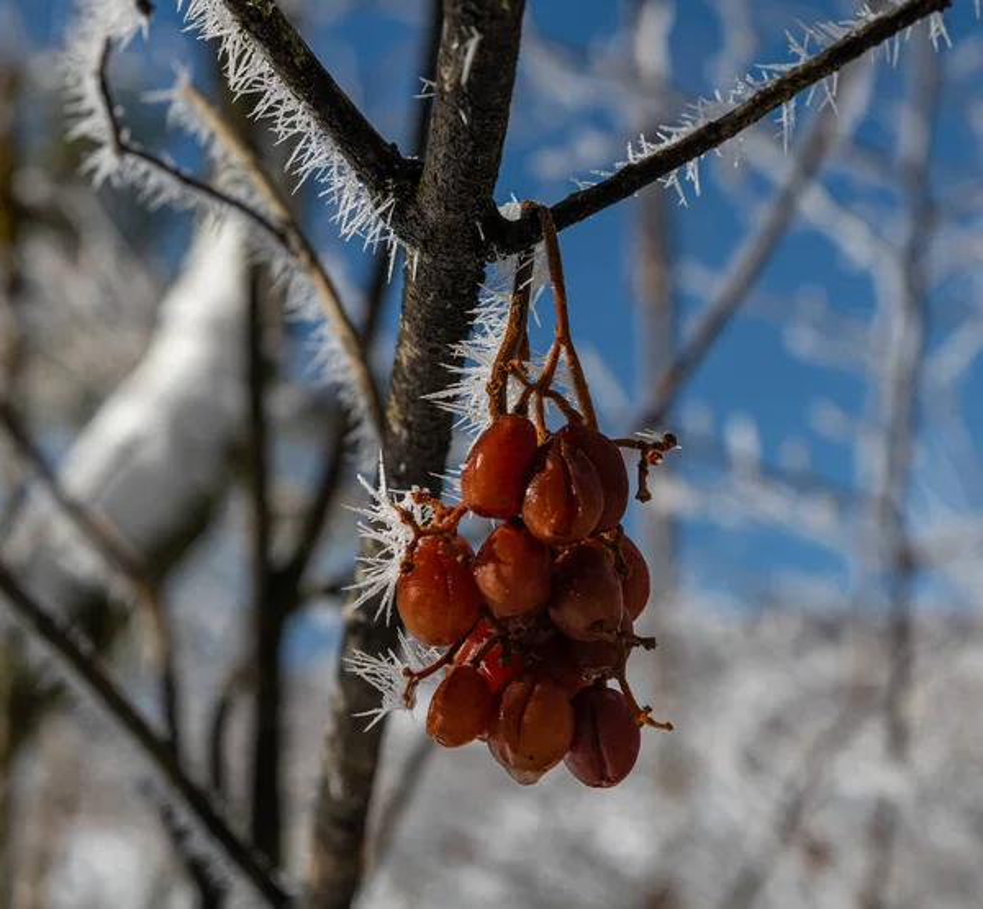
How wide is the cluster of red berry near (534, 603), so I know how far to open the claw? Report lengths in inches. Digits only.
1.1
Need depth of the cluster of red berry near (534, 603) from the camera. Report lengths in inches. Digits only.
5.7
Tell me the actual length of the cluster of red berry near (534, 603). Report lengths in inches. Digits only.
1.6
